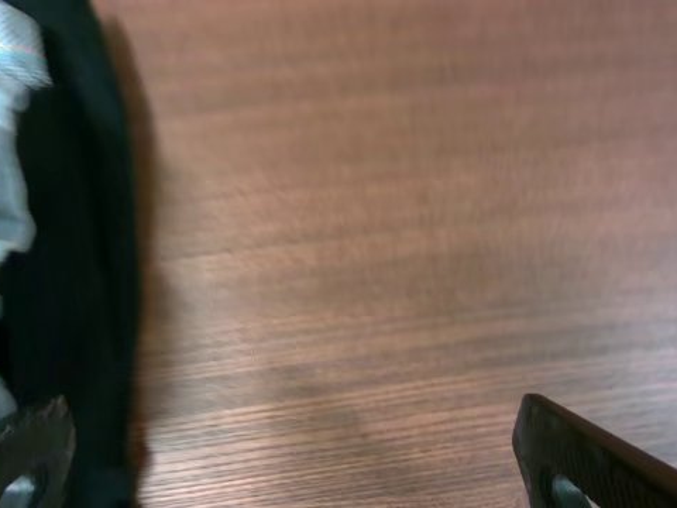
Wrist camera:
Does the black garment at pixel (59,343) lie on the left-hand or right-hand side of the gripper? Use a full sentence.
=> From the hand's current position, the black garment is to the left.
how far do the fingers have to go forward to get to the black garment
Use a full sentence.
=> Along where the gripper points, the separation between its tips and the black garment is 2.5 in.
